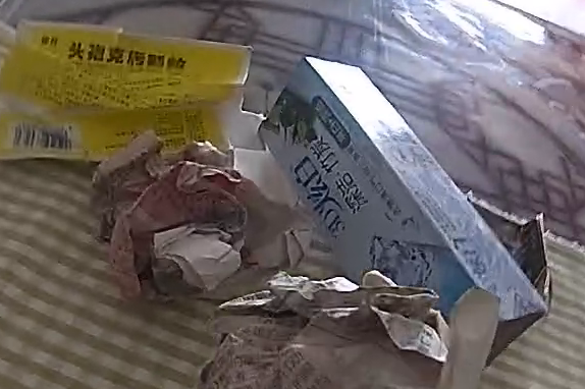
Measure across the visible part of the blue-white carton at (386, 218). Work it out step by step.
Physical size ≈ 5.7 cm
Edge pixels: (337, 262), (443, 169)
Size in the image = √((443 − 337)² + (262 − 169)²) = 141 px
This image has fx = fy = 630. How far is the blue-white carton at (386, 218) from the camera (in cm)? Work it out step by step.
Distance = focal length × physical size ÷ size in the image = 630 × 5.7 ÷ 141 = 25.5 cm
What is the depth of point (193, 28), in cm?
38.8
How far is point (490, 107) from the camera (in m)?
0.43
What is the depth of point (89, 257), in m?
0.24
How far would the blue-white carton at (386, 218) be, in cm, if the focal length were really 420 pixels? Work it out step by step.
Distance = focal length × physical size ÷ size in the image = 420 × 5.7 ÷ 141 = 17.0 cm
